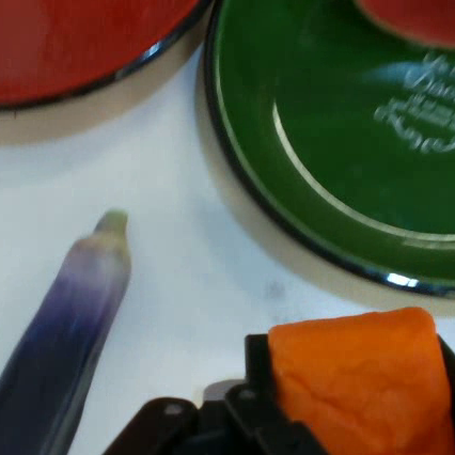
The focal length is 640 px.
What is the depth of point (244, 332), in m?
0.299
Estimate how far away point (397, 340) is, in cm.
15.5
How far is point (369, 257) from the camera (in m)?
0.281
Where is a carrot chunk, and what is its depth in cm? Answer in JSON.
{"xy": [364, 390], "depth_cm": 15.0}
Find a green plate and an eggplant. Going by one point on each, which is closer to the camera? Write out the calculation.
Green plate: pixel (332, 140), depth ≈ 31.8 cm
Eggplant: pixel (56, 364), depth ≈ 26.5 cm
Depths: 26.5 < 31.8
Closer: eggplant
